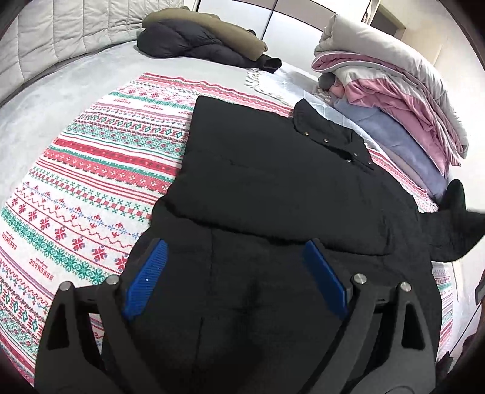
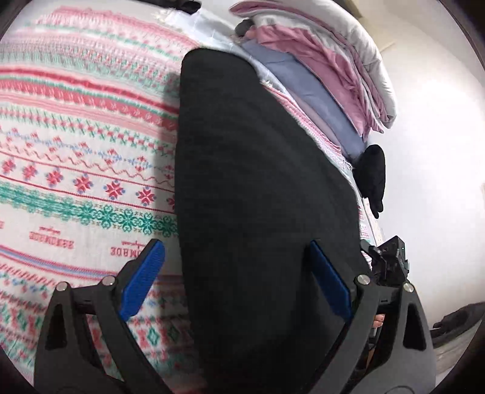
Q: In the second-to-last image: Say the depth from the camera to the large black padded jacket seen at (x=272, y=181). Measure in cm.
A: Roughly 22.1 cm from the viewpoint.
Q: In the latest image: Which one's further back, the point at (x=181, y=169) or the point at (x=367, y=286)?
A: the point at (x=181, y=169)
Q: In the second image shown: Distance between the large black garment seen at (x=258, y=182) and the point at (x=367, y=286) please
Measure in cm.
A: Around 9.3 cm.
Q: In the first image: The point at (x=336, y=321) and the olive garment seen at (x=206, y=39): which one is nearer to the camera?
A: The point at (x=336, y=321) is the nearer one.
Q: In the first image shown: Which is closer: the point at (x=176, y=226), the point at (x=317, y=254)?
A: It's the point at (x=317, y=254).
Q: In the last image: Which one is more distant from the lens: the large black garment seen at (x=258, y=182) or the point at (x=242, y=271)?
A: The large black garment seen at (x=258, y=182) is the more distant one.
